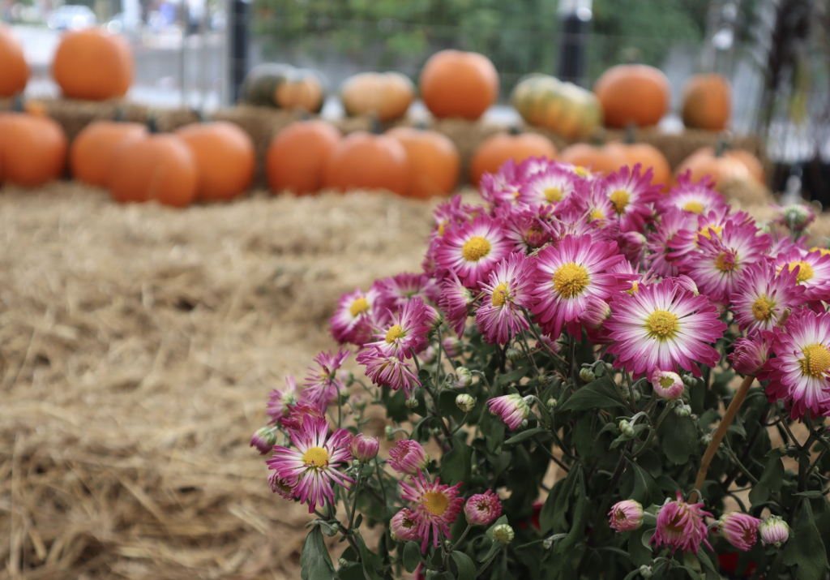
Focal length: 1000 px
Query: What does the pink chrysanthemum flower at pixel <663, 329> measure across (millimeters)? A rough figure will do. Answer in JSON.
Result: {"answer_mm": 59}
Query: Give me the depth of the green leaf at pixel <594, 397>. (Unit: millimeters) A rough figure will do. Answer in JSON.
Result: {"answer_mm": 507}
